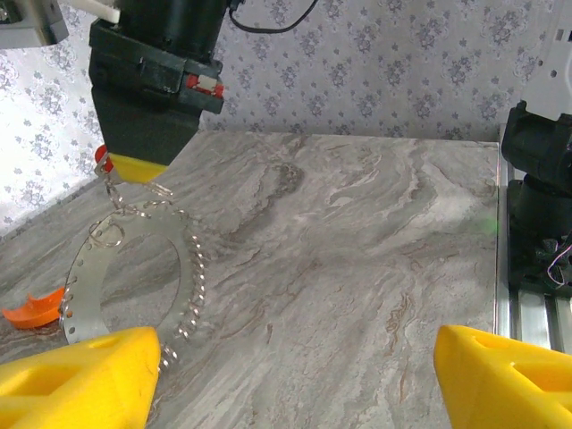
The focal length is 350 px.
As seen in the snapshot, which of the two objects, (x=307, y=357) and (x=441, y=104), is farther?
(x=441, y=104)

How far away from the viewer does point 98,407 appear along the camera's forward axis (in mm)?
67

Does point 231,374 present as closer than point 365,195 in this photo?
Yes

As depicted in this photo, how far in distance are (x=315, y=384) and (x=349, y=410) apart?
34 millimetres

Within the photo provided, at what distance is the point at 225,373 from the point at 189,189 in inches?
14.79

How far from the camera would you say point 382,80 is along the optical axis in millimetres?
695

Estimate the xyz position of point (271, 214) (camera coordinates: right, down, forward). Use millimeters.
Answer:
(-28, 0, 517)

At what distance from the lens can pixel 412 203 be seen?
0.486 meters

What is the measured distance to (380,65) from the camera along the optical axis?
681mm

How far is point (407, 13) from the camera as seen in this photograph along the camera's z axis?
24.07 inches

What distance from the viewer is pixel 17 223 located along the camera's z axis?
24.27 inches

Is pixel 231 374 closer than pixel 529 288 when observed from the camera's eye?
Yes

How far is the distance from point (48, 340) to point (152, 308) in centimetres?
11.5

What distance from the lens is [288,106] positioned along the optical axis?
32.39 inches

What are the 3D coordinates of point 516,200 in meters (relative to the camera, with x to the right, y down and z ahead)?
(0.272, -0.018, 0.419)

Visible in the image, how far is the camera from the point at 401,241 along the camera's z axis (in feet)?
1.397

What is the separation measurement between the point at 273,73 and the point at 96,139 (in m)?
0.408

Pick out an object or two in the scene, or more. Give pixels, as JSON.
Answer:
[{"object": "keyring", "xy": [192, 268]}]
